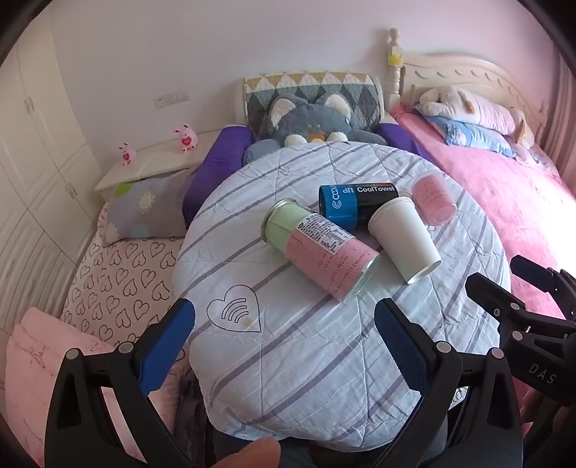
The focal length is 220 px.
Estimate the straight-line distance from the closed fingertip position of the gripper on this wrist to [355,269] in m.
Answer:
0.100

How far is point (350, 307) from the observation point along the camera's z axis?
23.8 centimetres

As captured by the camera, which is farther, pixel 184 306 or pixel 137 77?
pixel 137 77

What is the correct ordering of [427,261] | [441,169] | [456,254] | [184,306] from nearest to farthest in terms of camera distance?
[184,306] → [427,261] → [456,254] → [441,169]

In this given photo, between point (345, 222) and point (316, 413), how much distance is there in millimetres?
230

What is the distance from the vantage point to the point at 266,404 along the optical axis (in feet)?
0.588

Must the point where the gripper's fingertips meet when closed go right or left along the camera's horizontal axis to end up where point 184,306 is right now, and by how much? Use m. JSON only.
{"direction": "left", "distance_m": 0.048}

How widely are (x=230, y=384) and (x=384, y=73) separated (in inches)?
56.63

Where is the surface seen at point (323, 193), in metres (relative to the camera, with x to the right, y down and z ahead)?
(0.053, -0.057, 0.280)

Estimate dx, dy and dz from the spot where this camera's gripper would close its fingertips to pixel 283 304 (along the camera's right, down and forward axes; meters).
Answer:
(0.001, 0.043, 0.118)

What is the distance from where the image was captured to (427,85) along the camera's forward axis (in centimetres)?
86.3

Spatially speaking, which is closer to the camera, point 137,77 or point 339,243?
point 339,243

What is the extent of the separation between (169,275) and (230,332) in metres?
0.705

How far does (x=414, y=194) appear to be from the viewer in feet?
1.045

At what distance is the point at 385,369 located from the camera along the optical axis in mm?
185

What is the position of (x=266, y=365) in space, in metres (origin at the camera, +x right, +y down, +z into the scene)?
(-0.018, 0.135, 0.205)

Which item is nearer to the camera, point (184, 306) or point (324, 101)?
point (184, 306)

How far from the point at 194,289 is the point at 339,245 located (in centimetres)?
19.1

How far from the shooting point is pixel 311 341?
0.218 meters

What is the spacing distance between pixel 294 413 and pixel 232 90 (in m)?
1.383

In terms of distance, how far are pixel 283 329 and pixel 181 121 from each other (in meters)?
1.428

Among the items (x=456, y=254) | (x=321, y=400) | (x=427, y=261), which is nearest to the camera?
(x=321, y=400)

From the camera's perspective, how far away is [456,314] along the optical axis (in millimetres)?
202

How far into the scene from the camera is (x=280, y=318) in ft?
0.782

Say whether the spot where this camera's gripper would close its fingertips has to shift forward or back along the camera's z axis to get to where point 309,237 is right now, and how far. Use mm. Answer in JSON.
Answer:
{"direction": "forward", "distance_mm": 102}

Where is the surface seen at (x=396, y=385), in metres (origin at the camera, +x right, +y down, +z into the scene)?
(0.118, 0.154, 0.170)

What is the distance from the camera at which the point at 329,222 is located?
0.806ft
